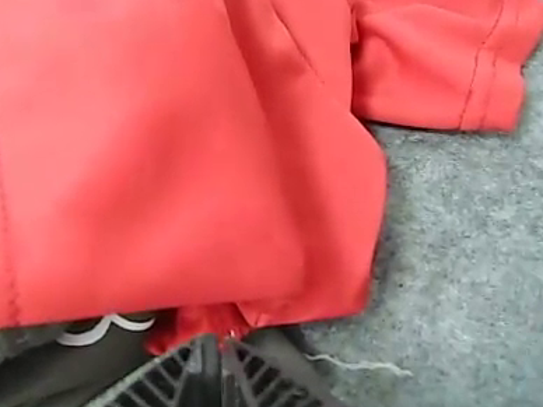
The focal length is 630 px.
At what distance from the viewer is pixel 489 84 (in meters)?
0.224

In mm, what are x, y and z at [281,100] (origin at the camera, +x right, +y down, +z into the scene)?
(3, -31, 193)

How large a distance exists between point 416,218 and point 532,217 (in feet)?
0.126

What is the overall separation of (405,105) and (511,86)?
1.41 inches

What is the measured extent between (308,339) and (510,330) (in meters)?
0.062

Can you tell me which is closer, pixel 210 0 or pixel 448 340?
pixel 210 0

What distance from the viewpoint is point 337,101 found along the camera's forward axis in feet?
0.666

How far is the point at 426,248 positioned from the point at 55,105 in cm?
13.0

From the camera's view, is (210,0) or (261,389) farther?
(210,0)

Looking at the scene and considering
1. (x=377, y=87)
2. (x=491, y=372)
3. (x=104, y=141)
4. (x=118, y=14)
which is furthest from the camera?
(x=377, y=87)

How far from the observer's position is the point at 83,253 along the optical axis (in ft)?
0.384

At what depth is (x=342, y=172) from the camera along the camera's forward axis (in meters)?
0.191

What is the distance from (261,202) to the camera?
14.5 centimetres

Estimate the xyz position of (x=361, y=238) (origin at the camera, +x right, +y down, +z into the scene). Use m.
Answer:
(0.026, 0.010, 0.182)

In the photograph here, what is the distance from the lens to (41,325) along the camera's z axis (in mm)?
118

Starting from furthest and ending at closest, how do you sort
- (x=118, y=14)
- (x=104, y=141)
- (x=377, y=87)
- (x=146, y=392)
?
(x=377, y=87)
(x=118, y=14)
(x=104, y=141)
(x=146, y=392)

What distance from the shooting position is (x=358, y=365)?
0.620 ft

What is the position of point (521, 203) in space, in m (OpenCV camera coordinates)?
(0.085, 0.000, 0.219)

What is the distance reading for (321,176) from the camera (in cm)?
18.9

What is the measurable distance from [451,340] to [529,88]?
107 mm

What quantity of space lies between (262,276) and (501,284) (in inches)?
3.92

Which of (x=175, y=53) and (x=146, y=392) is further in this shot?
(x=175, y=53)

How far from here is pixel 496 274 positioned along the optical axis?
205 millimetres
